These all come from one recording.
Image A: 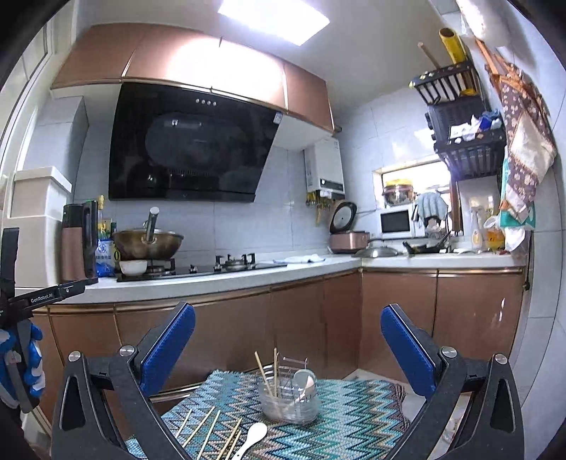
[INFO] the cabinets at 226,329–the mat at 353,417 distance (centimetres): 49.9
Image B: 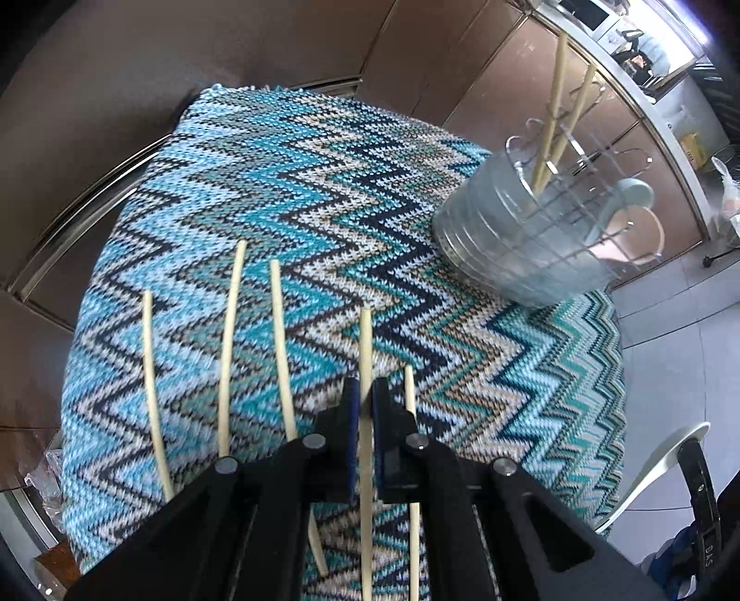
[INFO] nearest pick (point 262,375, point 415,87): point 262,375
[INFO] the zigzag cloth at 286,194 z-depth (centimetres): 18.1
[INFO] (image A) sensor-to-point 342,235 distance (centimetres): 161.4
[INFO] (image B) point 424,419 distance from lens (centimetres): 16.4
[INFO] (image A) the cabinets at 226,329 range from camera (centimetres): 69.0
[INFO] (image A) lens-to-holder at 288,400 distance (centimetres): 39.5
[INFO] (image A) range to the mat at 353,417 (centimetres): 38.9
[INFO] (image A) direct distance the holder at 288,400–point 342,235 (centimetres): 134.7
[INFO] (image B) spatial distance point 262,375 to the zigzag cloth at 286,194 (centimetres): 12.2
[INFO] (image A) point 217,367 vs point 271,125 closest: point 217,367
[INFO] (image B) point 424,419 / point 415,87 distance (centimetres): 67.2
